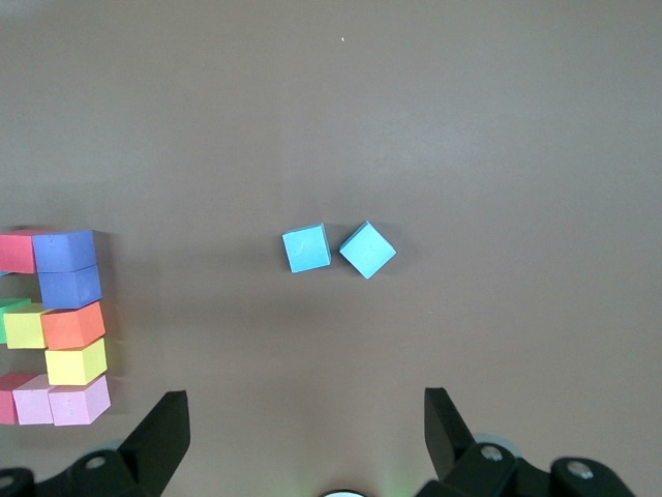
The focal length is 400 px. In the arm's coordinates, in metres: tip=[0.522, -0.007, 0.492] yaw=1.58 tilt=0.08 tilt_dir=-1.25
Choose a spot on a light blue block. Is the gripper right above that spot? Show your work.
Light blue block: at (366, 249)
Where the gripper would land: (347, 247)
Gap right in the picture ≈ 0.029 m
Gap up in the picture ≈ -0.002 m
Picture right, in the arm's axes = (cos(yaw), sin(yaw)) = (cos(1.58), sin(1.58)) = (-0.009, 1.000)
Picture up, in the arm's axes = (-sin(yaw), cos(yaw)) = (-1.000, -0.009)
Move = gap right · picture right + gap up · picture up = 0.029 · (-0.009, 1.000) + (-0.002) · (-1.000, -0.009) = (0.002, 0.029) m
New position = tip + move = (0.522, -0.007) + (0.002, 0.029) = (0.524, 0.022) m
Length of the move = √(0.002² + 0.029²) = 0.029 m
Lined up (within 0.02 m)? 0.029 ≥ 0.02, so no
